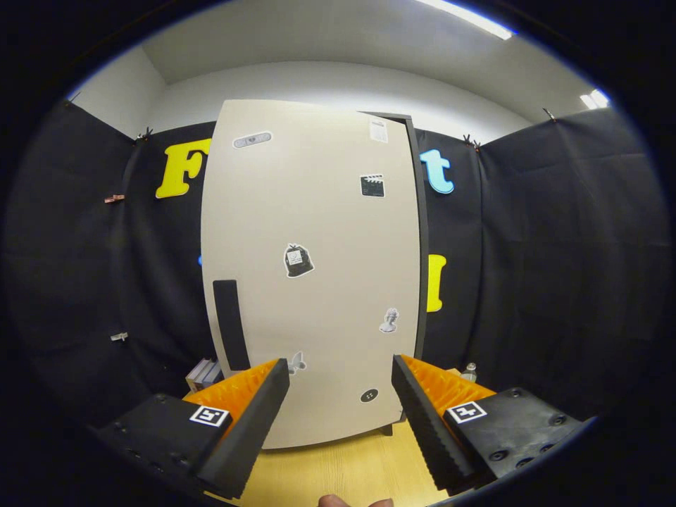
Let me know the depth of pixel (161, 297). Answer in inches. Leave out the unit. 29.0
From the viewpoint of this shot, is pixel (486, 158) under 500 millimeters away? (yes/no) No
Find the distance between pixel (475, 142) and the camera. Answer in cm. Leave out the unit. 105.0
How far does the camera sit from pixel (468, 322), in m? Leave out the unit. 1.061
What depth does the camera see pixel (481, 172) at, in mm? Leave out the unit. 1048
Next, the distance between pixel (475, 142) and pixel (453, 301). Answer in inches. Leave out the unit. 42.3
